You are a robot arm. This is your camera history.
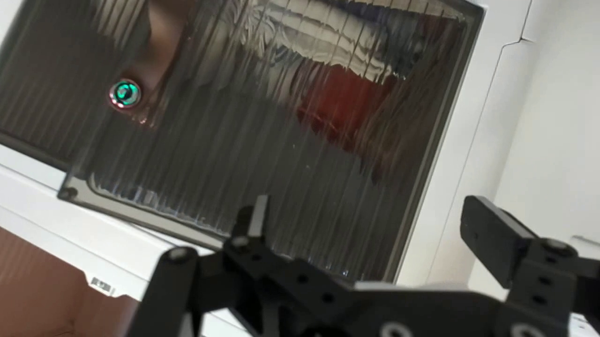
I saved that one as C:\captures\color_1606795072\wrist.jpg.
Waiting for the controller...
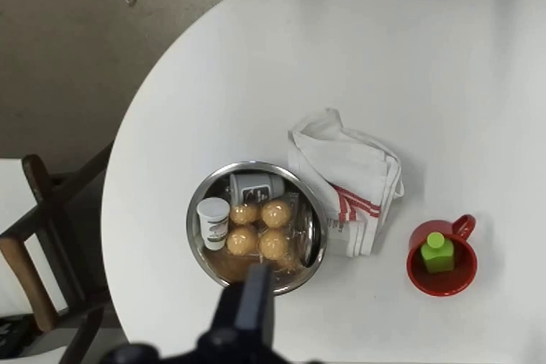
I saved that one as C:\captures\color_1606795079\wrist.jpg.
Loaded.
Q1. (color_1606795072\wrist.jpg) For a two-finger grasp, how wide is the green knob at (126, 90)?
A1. 1.0 in

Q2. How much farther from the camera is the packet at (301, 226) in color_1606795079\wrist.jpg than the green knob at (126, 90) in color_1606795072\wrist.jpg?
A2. 18.3 in

